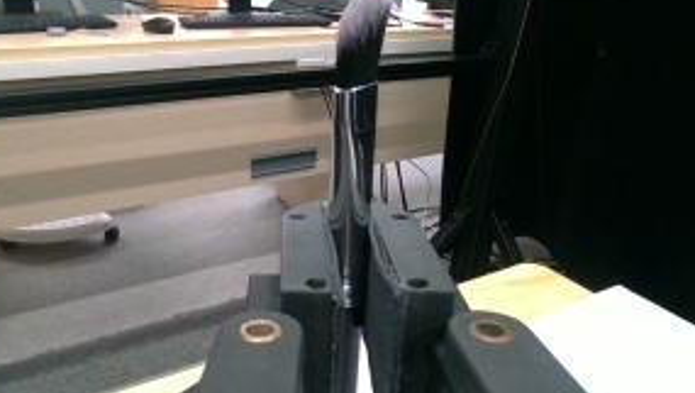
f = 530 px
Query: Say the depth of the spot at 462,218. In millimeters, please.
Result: Depth: 1530 millimeters.
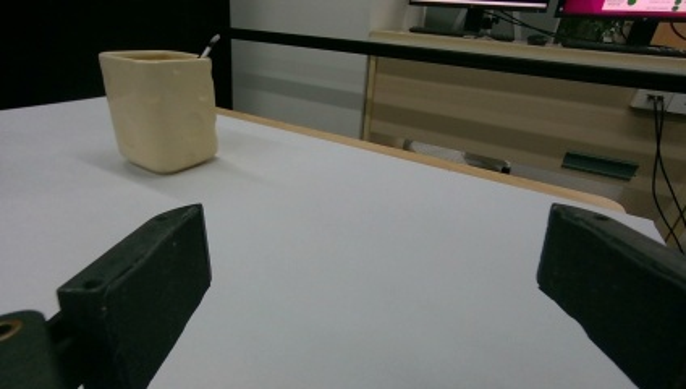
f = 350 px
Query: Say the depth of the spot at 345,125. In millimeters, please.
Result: Depth: 1626 millimeters.
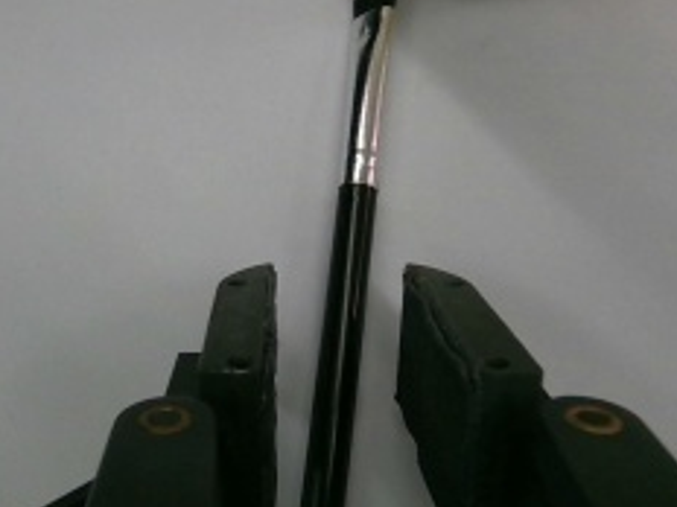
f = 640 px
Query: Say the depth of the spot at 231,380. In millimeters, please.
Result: Depth: 71 millimeters.
